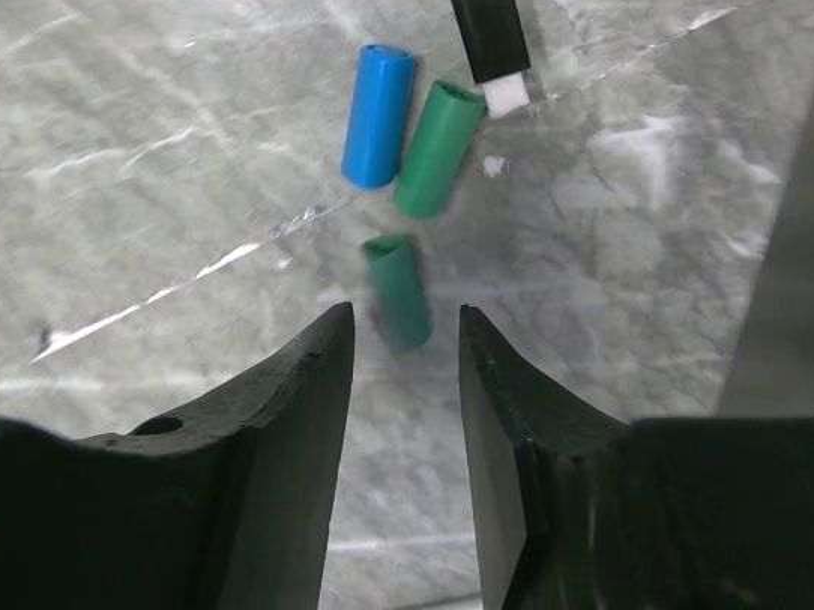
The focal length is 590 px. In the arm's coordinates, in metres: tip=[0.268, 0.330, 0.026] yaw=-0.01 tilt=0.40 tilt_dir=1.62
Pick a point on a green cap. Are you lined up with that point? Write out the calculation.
Green cap: at (454, 110)
Spot straight below the gripper: (404, 306)
Gap right in the picture ≈ 0.011 m
Gap up in the picture ≈ 0.052 m
Picture right, in the arm's axes = (cos(yaw), sin(yaw)) = (cos(-0.01), sin(-0.01)) = (1.000, -0.010)
Picture up, in the arm's axes = (-sin(yaw), cos(yaw)) = (0.010, 1.000)
Move = gap right * picture right + gap up * picture up = 0.011 * (1.000, -0.010) + 0.052 * (0.010, 1.000) = (0.012, 0.052) m
New position = tip + move = (0.268, 0.330) + (0.012, 0.052) = (0.280, 0.382) m
Length of the move = sqrt(0.012^2 + 0.052^2) = 0.053 m
Lined up (within 0.02 m)? 0.053 >= 0.02, so no
